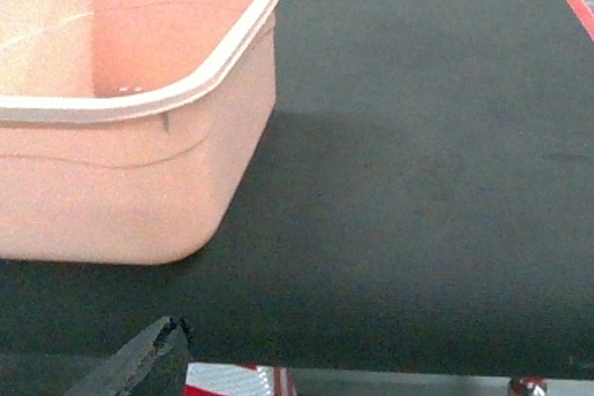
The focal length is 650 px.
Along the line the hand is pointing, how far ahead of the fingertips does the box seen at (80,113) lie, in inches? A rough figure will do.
10 inches
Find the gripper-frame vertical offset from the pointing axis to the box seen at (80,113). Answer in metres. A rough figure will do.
Down 0.08 metres
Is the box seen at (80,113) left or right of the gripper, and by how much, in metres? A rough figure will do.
Left 0.19 metres
